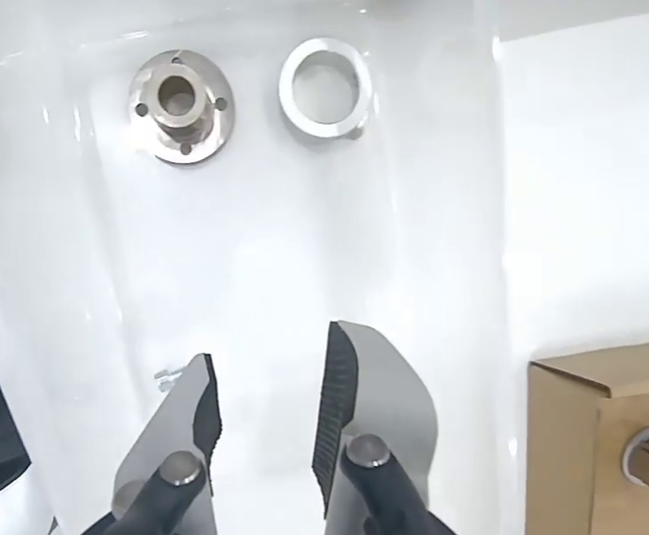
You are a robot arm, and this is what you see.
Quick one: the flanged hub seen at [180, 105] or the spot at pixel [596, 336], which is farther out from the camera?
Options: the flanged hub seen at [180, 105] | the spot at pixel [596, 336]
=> the spot at pixel [596, 336]
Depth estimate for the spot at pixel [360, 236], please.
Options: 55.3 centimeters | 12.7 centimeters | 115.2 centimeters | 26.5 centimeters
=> 26.5 centimeters
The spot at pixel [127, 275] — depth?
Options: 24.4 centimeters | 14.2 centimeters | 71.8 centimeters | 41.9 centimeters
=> 24.4 centimeters
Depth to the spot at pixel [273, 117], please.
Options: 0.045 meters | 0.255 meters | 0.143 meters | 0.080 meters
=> 0.255 meters
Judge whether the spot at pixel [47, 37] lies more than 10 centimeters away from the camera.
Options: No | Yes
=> Yes
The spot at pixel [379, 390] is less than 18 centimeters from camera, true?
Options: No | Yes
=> Yes
